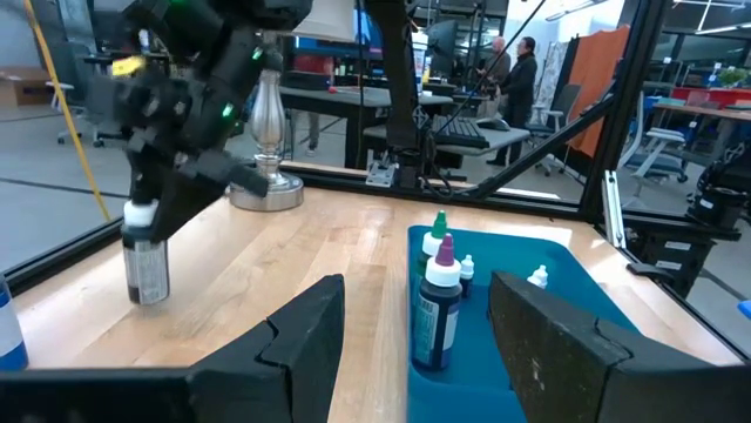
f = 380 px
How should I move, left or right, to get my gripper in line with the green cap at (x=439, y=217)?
right

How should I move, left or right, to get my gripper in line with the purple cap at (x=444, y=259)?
right

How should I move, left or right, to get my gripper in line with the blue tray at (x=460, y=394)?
right

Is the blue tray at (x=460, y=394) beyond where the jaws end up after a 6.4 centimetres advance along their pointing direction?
yes

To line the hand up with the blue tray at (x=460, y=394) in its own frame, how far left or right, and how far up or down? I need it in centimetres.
right 4.0 centimetres, down 12.8 centimetres

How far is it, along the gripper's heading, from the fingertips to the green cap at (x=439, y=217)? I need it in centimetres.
23.4 centimetres

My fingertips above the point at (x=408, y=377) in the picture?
yes

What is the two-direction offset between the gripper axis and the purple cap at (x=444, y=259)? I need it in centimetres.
right 4.2 centimetres, down 8.3 centimetres

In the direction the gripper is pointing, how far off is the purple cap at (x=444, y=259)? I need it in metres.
0.180 metres

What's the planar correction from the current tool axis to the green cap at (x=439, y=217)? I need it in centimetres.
right 4.5 centimetres, down 6.7 centimetres

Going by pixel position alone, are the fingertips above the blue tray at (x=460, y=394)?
yes

